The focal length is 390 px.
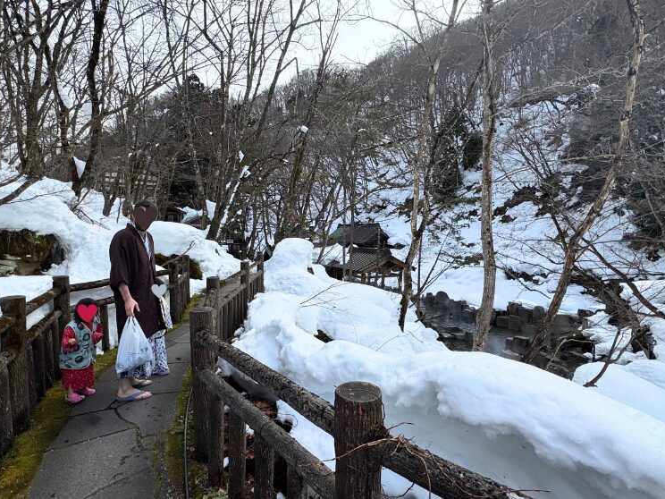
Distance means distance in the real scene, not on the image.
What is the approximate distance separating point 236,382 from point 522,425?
104 inches

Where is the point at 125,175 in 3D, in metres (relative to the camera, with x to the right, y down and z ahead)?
(-7.49, -2.66, 13.63)

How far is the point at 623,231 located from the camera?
17874 mm

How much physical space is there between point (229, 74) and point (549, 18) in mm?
8245

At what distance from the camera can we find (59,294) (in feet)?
12.7

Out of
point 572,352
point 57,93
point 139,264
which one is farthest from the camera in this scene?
point 572,352

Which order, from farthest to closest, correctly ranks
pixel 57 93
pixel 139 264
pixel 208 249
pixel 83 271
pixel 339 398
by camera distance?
pixel 208 249 → pixel 83 271 → pixel 57 93 → pixel 139 264 → pixel 339 398

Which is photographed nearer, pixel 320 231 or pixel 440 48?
pixel 440 48

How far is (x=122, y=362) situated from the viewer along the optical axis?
2.95 metres

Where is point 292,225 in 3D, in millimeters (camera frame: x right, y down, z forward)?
(-1830, -1066, 17392)

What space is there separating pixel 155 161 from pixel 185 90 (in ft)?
33.1

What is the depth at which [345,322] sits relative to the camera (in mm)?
6973

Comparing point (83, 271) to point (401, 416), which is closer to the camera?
point (401, 416)

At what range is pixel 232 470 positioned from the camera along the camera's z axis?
2.24 metres

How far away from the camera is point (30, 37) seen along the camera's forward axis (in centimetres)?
519

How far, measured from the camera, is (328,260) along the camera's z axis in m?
25.4

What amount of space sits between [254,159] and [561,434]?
45.3 feet

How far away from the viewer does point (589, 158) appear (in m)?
5.44

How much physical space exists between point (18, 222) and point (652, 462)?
925 cm

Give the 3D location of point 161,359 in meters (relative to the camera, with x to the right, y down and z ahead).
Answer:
(-1.84, 1.18, 4.07)

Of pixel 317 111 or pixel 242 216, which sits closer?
pixel 317 111

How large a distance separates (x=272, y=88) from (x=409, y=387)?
11.2m

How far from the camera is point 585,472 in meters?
1.75
